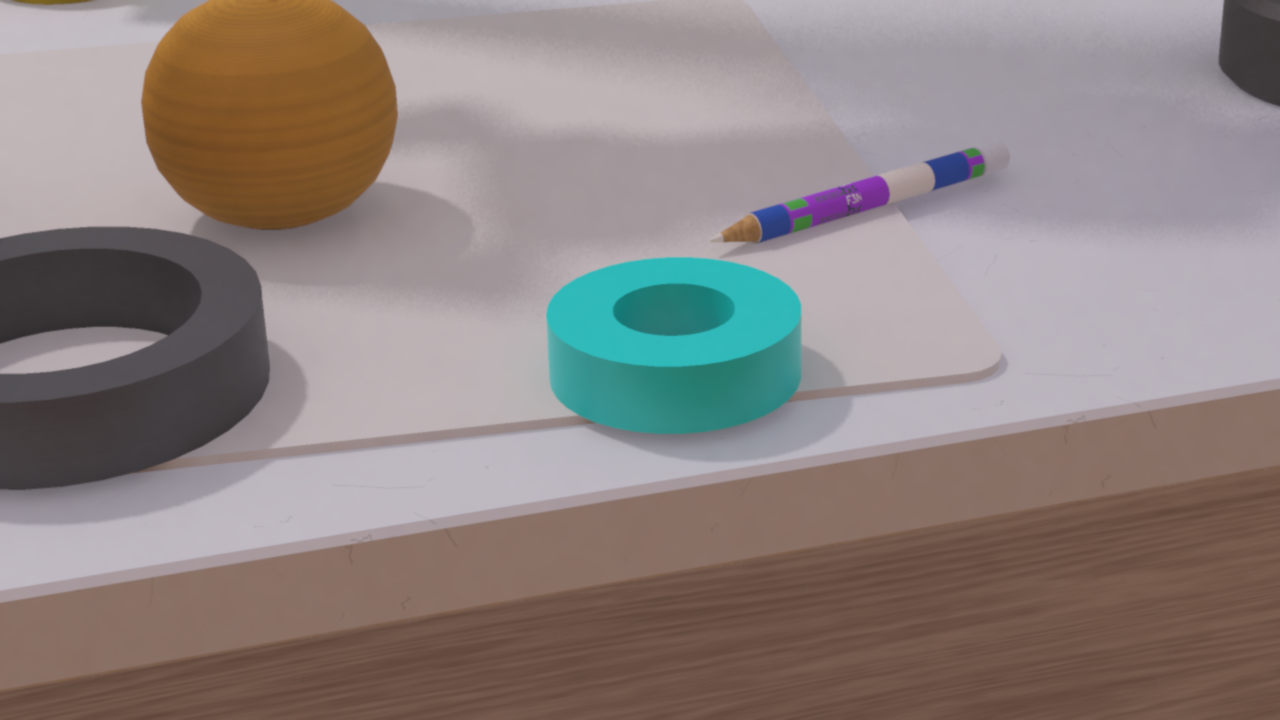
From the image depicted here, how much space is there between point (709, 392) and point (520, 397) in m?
0.054

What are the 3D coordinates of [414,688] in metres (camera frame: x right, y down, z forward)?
(-0.151, 0.220, 1.536)

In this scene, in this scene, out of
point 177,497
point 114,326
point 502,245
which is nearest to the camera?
point 177,497

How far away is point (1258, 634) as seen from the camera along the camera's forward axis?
5.139ft

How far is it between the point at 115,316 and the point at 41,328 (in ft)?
0.068

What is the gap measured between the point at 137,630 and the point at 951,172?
0.990 feet

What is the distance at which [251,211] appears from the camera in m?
0.674

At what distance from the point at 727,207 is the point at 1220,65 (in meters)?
0.209

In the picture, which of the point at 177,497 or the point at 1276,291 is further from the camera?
the point at 1276,291

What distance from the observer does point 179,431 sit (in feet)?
1.871

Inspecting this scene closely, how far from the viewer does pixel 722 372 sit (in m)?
0.571

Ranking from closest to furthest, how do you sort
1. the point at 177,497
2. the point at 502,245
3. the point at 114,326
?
the point at 177,497 < the point at 114,326 < the point at 502,245

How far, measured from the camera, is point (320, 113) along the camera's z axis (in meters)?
0.662

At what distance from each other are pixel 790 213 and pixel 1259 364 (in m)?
0.147

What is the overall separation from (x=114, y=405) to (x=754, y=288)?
6.63 inches

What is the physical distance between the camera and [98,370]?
563mm

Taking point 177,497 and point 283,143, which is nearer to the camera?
point 177,497

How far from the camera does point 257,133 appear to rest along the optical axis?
0.657 m

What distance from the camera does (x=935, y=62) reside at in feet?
2.719

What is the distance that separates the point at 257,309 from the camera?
1.951 feet

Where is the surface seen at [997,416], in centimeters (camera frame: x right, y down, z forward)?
(9.1, 1.4, 58.6)

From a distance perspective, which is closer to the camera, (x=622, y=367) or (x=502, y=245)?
(x=622, y=367)

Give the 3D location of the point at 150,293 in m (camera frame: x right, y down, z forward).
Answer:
(-0.135, -0.018, 0.632)
